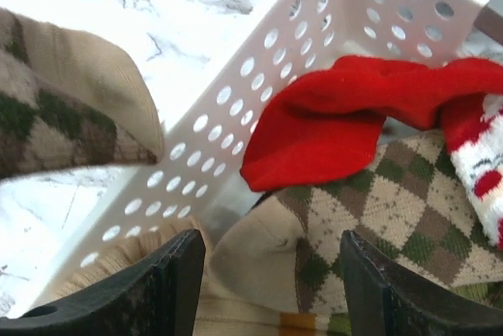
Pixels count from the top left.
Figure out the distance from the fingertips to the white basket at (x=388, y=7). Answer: 4.5 inches
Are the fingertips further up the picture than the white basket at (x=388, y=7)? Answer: No
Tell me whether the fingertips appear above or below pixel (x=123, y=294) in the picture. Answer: Above
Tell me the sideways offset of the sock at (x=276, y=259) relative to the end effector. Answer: Right 0.1 inches
